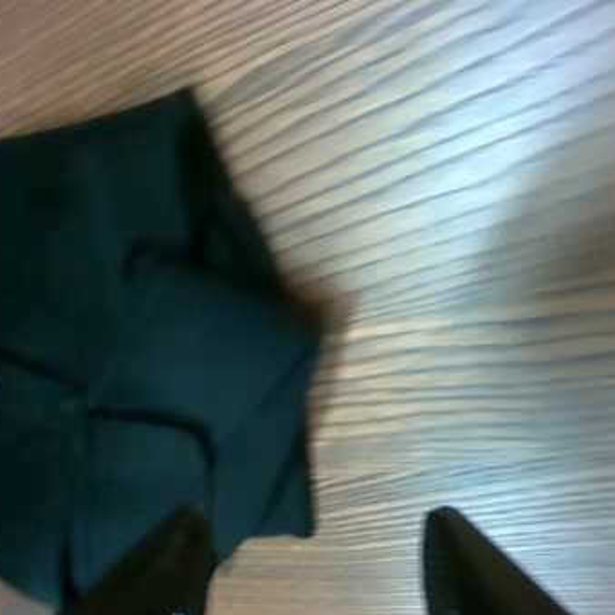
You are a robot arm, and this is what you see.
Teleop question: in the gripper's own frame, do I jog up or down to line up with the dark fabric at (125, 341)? Go down.
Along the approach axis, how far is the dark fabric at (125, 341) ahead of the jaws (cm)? I'd say 17 centimeters.
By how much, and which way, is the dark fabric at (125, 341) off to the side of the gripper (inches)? I'd say 3 inches left.
